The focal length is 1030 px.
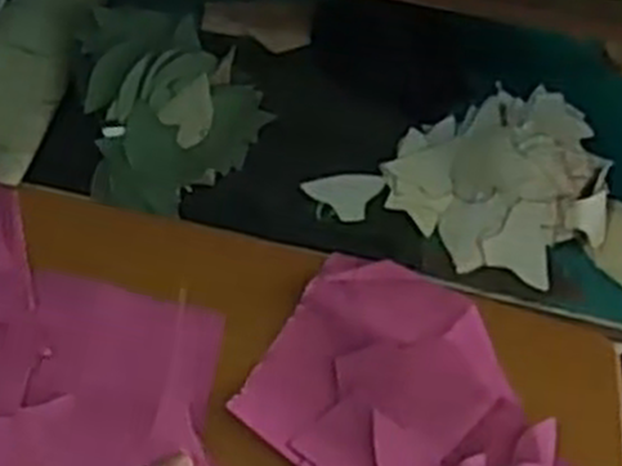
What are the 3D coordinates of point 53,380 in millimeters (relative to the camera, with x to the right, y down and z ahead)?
(-203, 115, 800)

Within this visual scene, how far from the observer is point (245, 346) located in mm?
833

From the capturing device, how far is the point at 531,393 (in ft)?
2.875

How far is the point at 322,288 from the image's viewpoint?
2.856ft

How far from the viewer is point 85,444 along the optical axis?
2.556ft

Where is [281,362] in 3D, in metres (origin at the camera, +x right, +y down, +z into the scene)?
(-0.025, 0.103, 0.828)

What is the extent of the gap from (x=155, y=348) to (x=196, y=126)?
0.996 feet

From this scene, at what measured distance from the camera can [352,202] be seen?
103.5 cm

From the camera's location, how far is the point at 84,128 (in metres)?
1.025

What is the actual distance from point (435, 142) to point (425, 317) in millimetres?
278

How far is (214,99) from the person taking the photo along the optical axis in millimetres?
1066

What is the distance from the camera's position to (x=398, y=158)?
107.2 cm

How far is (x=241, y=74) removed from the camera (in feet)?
3.659

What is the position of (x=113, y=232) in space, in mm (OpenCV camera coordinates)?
(-175, -1, 899)
